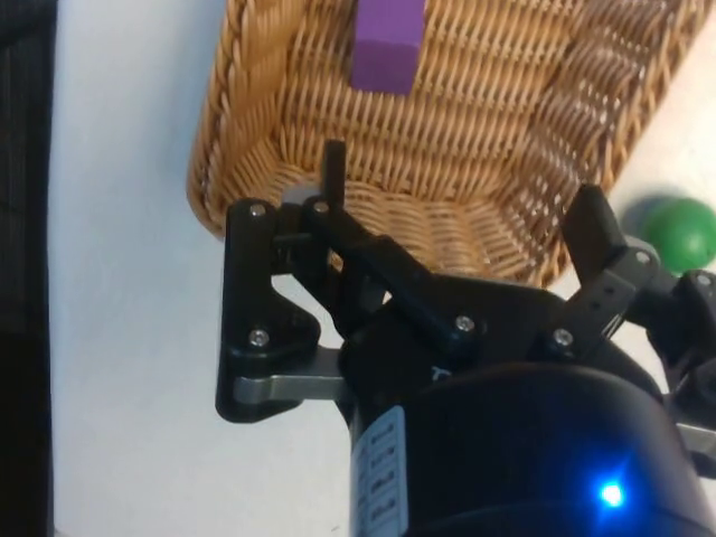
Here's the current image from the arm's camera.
Input: What distance is there between the basket at (481, 124) and the point at (575, 53)? (in millimeters) Reply in plain English.
Output: Looks like 55 mm.
Input: What's nearer the camera in this picture, the basket at (481, 124) or the point at (319, 365)? Reply in plain English.
Output: The point at (319, 365) is in front.
Input: What depth does the camera see the block at (387, 45) at? (in millimeters) Reply in plain English.
Output: Somewhere near 304 mm.
Input: Identify whichever of the point at (341, 434) and the point at (239, 163) lies farther from the camera. Reply in plain English.
Output: It would be the point at (341, 434).
Input: Estimate the distance between the camera and the point at (599, 176). (in millimeters) Reply in plain English.
Output: Estimated at 321 mm.
Input: How far from the point at (319, 365) is the block at (387, 45)? (in millimeters) Reply in plain English.
Output: roughly 199 mm
Input: Are the camera and the point at (575, 53) more than 600 mm apart?
Output: No
Input: Please report the distance between the lens and the point at (159, 37). (in millimeters) Reply in plain English.
Output: 350 mm from the camera.
